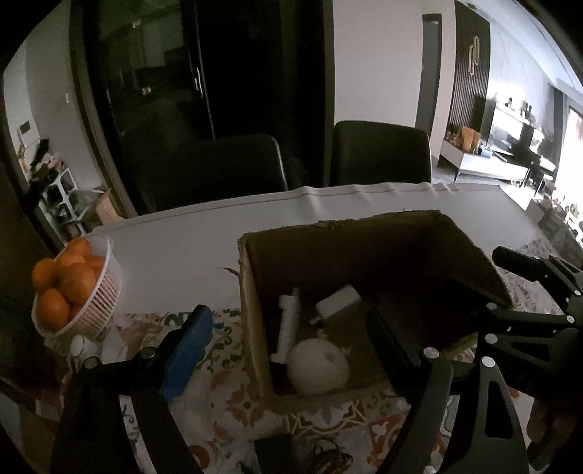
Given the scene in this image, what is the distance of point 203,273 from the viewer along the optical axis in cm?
36.2

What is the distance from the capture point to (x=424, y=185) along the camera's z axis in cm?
52.7

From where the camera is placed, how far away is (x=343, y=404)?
212 mm

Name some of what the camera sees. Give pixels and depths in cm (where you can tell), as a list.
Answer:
- white plug adapter [339,304]: 25.8 cm
- open cardboard box [251,302]

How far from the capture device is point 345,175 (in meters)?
0.68

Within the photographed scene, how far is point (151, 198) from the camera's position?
1.44 metres

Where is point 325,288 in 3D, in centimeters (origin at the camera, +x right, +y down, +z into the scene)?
(4.5, 5.0, 27.5)

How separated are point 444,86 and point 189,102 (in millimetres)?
2666

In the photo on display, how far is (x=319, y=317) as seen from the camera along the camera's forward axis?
28.2cm

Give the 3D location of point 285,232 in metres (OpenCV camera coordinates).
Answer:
(-0.003, -0.014, 0.202)

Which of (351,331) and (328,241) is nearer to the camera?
(328,241)

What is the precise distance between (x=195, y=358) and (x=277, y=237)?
13.4 cm

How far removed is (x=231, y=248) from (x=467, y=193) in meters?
0.68

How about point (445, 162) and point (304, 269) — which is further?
point (445, 162)

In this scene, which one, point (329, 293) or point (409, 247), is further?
point (329, 293)

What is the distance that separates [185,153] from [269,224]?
316 mm

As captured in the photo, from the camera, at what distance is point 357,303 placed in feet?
0.87

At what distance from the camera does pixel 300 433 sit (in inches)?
7.52
